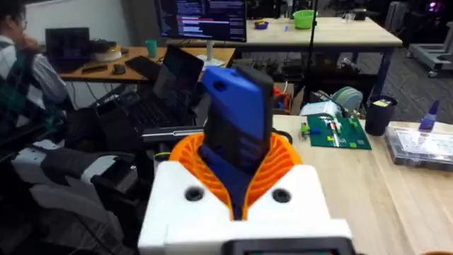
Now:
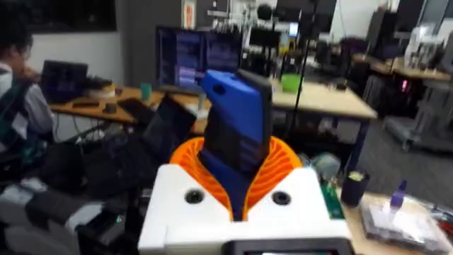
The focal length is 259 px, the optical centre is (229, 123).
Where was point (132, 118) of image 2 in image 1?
[141, 76]
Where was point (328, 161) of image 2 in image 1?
[349, 94]
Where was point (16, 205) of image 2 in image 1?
[33, 165]
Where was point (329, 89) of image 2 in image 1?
[346, 22]
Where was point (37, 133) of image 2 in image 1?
[54, 102]
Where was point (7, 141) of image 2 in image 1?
[27, 113]
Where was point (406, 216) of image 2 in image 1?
[438, 137]
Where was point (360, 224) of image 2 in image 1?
[387, 150]
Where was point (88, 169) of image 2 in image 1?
[106, 129]
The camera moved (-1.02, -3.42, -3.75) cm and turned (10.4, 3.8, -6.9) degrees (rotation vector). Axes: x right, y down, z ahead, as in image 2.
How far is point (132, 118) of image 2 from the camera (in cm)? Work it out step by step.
Same point in image 1: (141, 76)
Lens distortion: small
Corrected for the turn = (141, 76) rotated by (-10.4, -3.8, 6.9) degrees = (127, 112)
Disparity in y = 112 - 118 = -6 px, too small to triangulate
Depth by eye ≈ 151.7 cm
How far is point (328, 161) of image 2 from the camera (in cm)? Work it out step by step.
Same point in image 1: (349, 94)
Lens distortion: small
Corrected for the turn = (349, 94) rotated by (-10.4, -3.8, 6.9) degrees = (329, 154)
Disparity in y = 154 - 161 = -7 px, too small to triangulate
Depth by eye ≈ 105.7 cm
